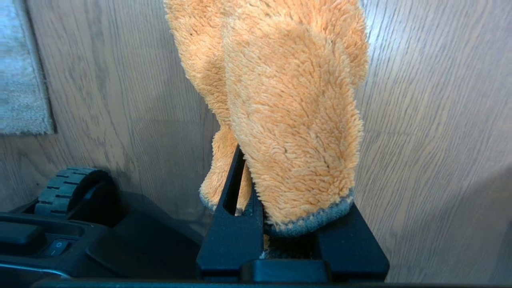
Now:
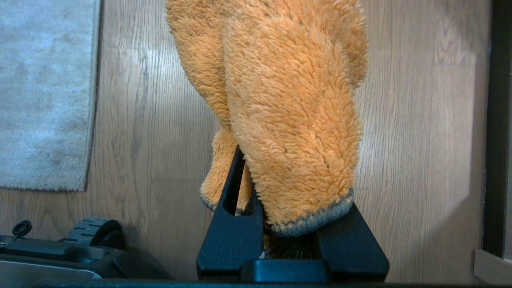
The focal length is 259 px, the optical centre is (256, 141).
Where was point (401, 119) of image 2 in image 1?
[488, 35]
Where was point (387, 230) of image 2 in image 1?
[423, 181]
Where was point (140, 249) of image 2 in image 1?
[135, 193]
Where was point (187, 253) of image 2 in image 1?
[187, 199]
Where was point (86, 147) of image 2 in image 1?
[37, 79]
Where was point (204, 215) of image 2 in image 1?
[201, 161]
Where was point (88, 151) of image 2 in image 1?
[42, 84]
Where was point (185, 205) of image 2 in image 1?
[177, 149]
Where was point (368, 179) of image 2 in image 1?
[413, 121]
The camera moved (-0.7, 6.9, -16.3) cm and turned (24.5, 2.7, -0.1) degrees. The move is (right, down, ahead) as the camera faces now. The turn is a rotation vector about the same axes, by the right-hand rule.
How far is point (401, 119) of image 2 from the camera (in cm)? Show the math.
Same point in image 1: (488, 35)
Lens distortion: small
With the camera's turn undone = (488, 35) rotated by (-24.5, -2.7, 0.1) degrees = (452, 153)
Disparity in x = 452 - 401 = 51 px
Pixels from centre = 452 - 256 = 196 px
Depth = (focal length * move right - pixels from centre * move ahead) / disparity = (259 * (-0.7) - 196 * (-16.3)) / 51 = (-181.3 - (-3194.8)) / 51 = 3013.5 / 51 = 59.1 cm
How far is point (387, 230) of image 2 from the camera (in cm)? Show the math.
Same point in image 1: (423, 181)
Lens distortion: small
With the camera's turn undone = (423, 181) rotated by (-24.5, -2.7, 0.1) degrees = (434, 308)
Disparity in y = 308 - 230 = 78 px
Pixels from centre = 308 - 141 = 167 px
Depth = (focal length * move down - pixels from centre * move ahead) / disparity = (259 * 6.9 - 167 * (-16.3)) / 78 = (1787.1 - (-2722.1)) / 78 = 4509.2 / 78 = 57.8 cm
